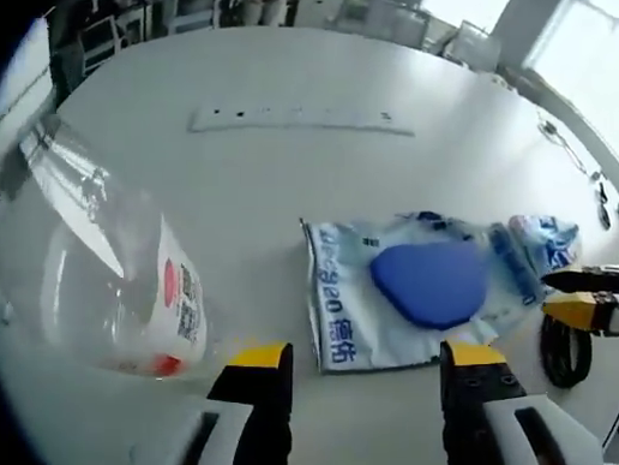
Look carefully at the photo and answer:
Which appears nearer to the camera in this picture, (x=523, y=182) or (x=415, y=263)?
(x=415, y=263)

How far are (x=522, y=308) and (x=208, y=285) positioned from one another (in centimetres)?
26.4

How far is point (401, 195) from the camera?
23.9cm

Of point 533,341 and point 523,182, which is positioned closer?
point 533,341

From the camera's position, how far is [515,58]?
138.7 cm

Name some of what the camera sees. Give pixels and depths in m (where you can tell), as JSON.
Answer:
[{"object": "white tabletop", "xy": [311, 73], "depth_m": 0.380}, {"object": "clear plastic bottle", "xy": [119, 290]}, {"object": "white power strip", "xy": [299, 119], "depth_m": 0.289}]

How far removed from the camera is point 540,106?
128.9 centimetres

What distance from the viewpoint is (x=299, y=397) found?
135mm

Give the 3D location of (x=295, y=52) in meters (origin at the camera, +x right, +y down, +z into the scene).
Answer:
(-0.049, -0.381, 0.447)

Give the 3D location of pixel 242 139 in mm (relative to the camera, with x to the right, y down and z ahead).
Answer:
(-75, -98, 257)

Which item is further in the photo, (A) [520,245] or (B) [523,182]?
(B) [523,182]

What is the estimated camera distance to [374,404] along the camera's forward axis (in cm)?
13.4

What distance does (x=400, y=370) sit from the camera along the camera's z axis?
0.485 feet

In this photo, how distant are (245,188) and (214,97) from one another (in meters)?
0.189

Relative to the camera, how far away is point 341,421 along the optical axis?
12.7 centimetres

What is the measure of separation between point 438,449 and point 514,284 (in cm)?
16.5

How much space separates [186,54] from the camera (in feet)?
1.366

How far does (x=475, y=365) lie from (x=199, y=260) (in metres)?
0.181
